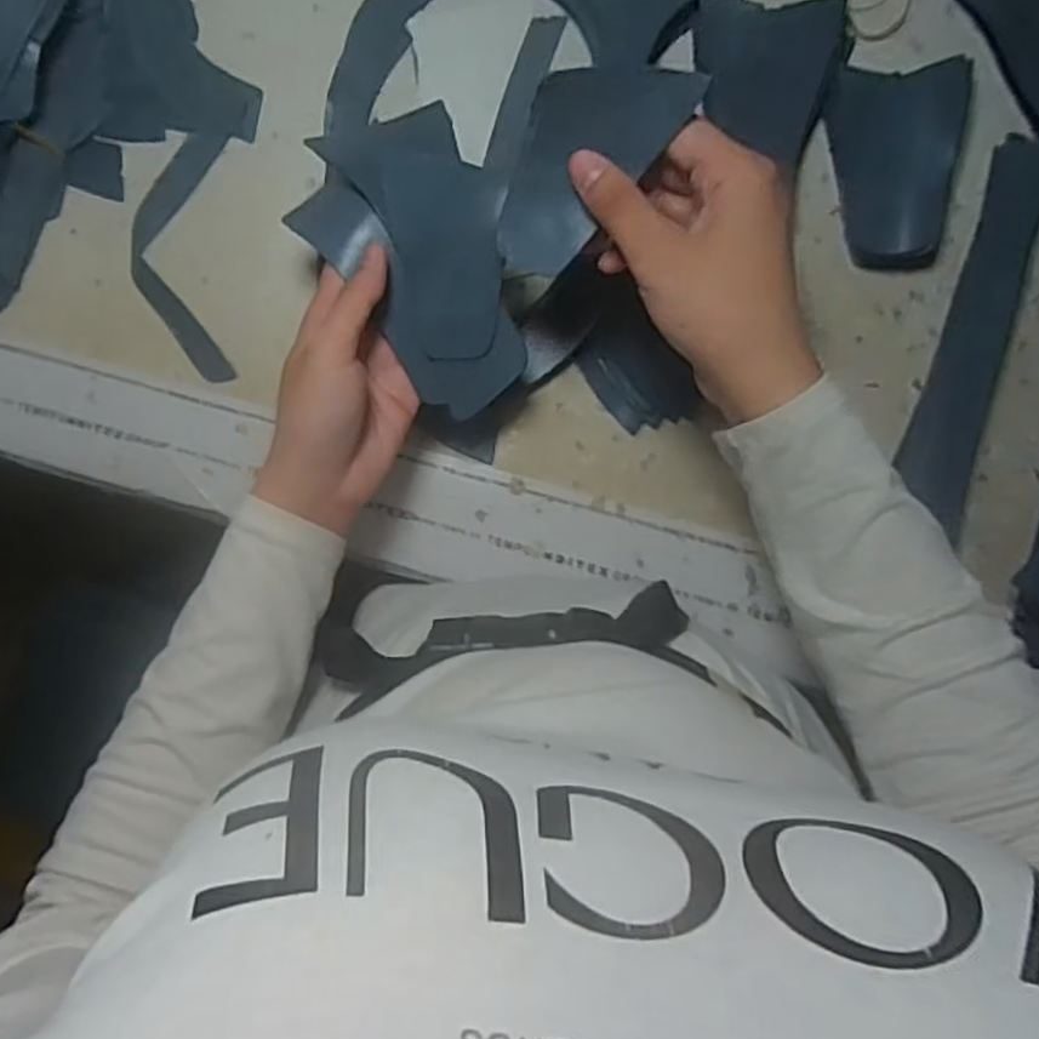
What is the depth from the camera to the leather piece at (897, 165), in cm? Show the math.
Edge pixels: (897, 73), (897, 273)
Physical size across the line of sight ≈ 9.9 cm
Apparent size = 273 - 73 = 200 px
Focal length ≈ 850 px
Depth = focal length · physical size / apparent size = 850 · 9.9 / 200 = 42.1 cm
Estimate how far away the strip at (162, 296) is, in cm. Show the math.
Edge pixels: (195, 135), (206, 381)
Physical size across the line of sight ≈ 13.6 cm
Apparent size = √((206 - 195)² + (381 - 135)²) = 246 px
Depth = focal length · physical size / apparent size = 850 · 13.6 / 246 = 47.0 cm
